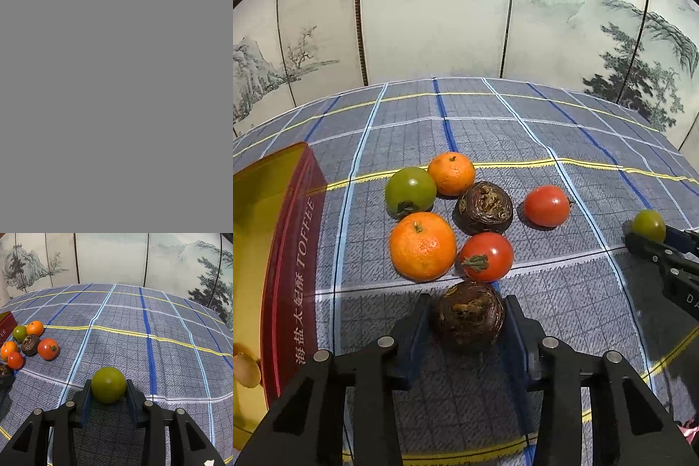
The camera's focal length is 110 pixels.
Calculate the distance from the spot at (24, 318) to the green tomato at (108, 384).
Answer:
roughly 32 centimeters
what depth is the spot at (119, 431) at
Answer:
roughly 9 centimeters
From where this photo was taken, how far away is the green tomato at (108, 384)?
Answer:
roughly 9 centimeters
Can you see whether the spot at (24, 318) or the spot at (98, 340) is farther from the camera?
Answer:
the spot at (24, 318)
Tell me how far into the scene the spot at (104, 326) sits, measured from the camera.
Answer:
roughly 20 centimeters
Which is the closer of the two, the spot at (146, 418) or the spot at (148, 316)?
Answer:
the spot at (146, 418)
